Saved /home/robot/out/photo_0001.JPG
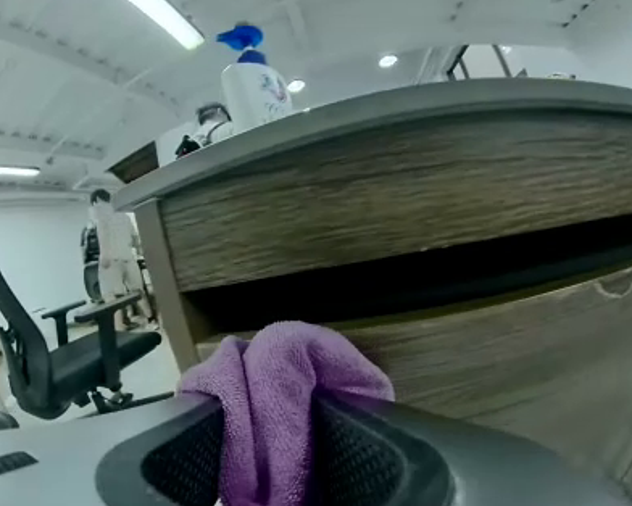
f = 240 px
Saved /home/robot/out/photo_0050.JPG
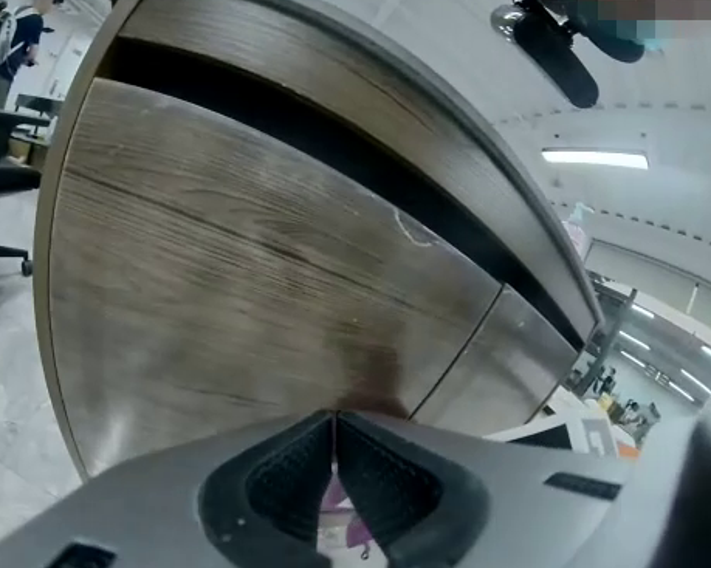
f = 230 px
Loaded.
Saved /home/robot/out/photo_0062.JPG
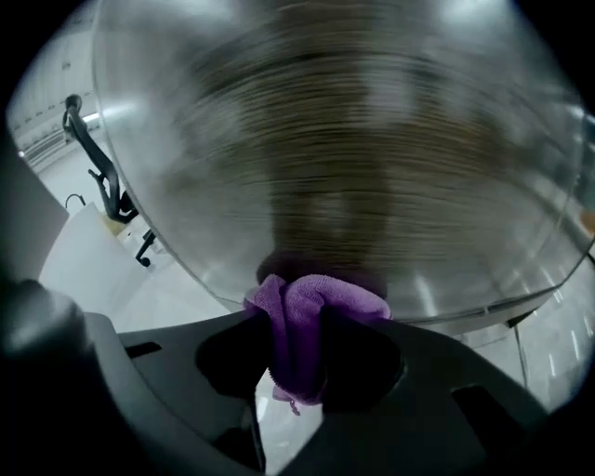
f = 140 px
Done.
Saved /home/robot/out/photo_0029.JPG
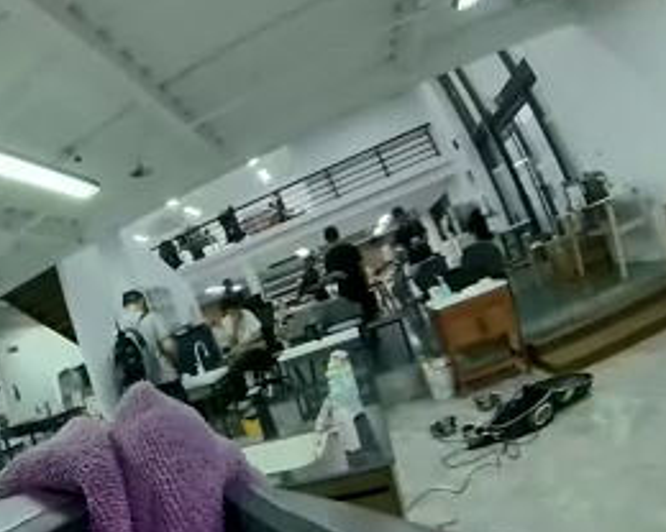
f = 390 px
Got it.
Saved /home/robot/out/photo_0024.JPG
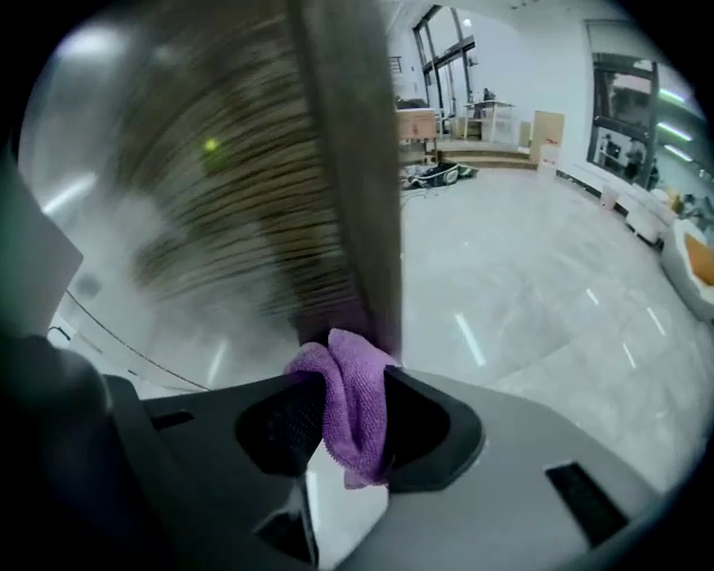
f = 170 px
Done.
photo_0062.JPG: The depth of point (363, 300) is 89 mm.
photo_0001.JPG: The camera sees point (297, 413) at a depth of 90 mm.
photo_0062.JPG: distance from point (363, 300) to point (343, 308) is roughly 16 mm
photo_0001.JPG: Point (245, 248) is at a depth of 106 mm.
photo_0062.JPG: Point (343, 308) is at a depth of 89 mm.
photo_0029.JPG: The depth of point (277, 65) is 2865 mm.
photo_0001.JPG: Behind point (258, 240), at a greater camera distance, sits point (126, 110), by 2254 mm.
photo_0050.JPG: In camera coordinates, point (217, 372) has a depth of 152 mm.
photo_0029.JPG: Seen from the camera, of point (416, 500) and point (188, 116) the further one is point (188, 116).
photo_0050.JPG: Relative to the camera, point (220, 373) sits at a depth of 153 mm.
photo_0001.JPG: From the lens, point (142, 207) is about 109 mm away.
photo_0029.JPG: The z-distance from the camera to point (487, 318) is 3224 mm.
